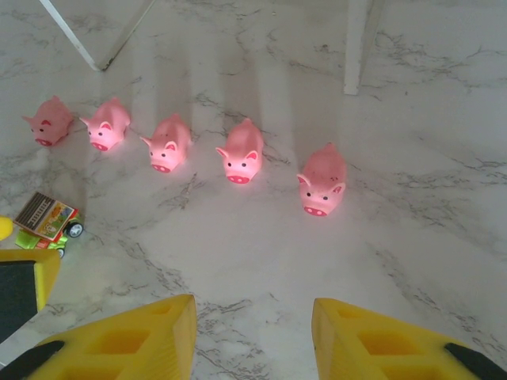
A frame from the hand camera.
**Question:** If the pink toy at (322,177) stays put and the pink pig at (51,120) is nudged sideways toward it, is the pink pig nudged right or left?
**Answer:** right

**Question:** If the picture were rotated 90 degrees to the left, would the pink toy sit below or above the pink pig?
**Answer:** above

